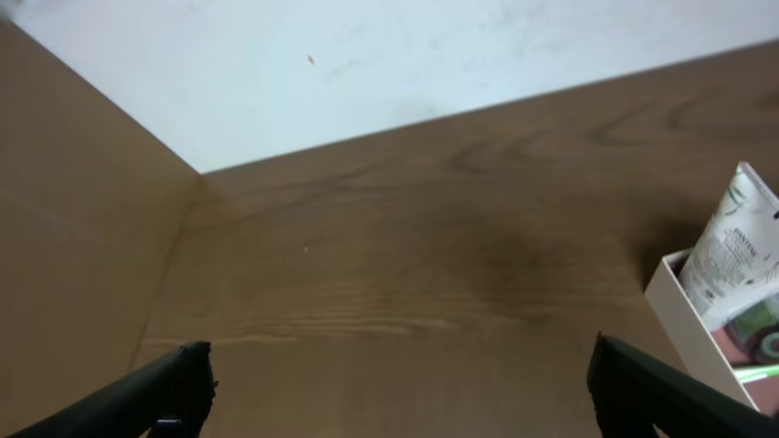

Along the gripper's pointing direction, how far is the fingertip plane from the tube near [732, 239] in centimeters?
The remaining forward travel before the fingers are even with the tube near [732, 239] is 16 centimeters.

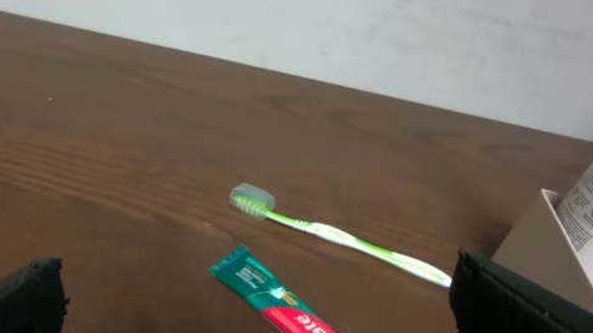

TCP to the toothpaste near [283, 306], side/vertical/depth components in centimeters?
Relative to the jaws and in their own frame, the toothpaste near [283, 306] is 2 centimeters right, 15 centimeters down and 12 centimeters forward.

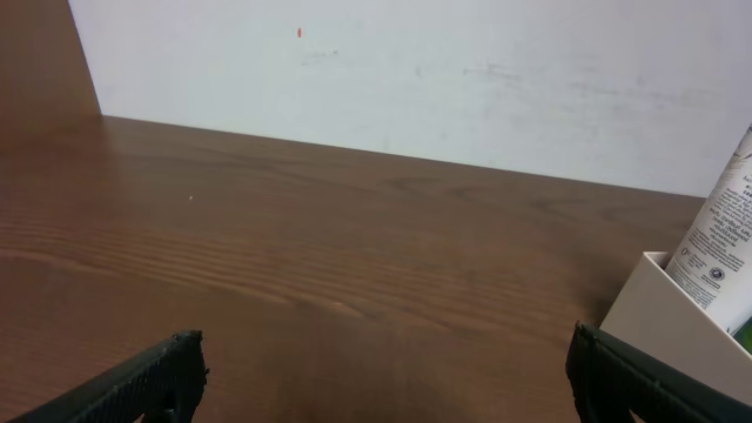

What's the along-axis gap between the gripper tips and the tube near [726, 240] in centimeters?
Moving straight along its axis, the tool tip reaches the level of the tube near [726, 240] after 13 centimeters.

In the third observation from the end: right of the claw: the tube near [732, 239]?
Yes.

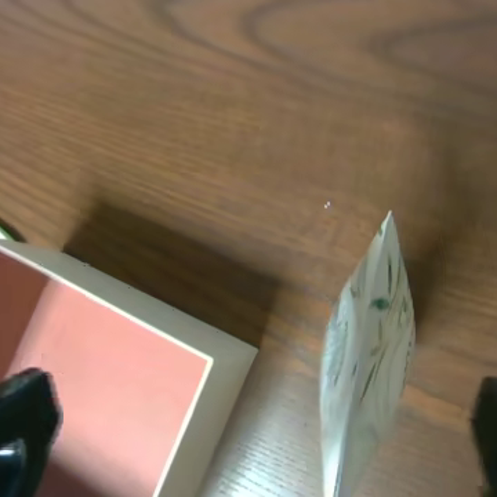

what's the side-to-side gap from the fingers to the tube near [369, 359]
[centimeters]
Compared with the fingertips, the tube near [369, 359] sits off to the side by 3 centimeters right.

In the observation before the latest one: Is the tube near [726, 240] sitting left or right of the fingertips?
The lateral correction needed for the tube near [726, 240] is to the right.

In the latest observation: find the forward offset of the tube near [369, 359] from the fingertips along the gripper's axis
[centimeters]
The forward distance from the fingertips along the tool axis to the tube near [369, 359] is 2 centimeters.

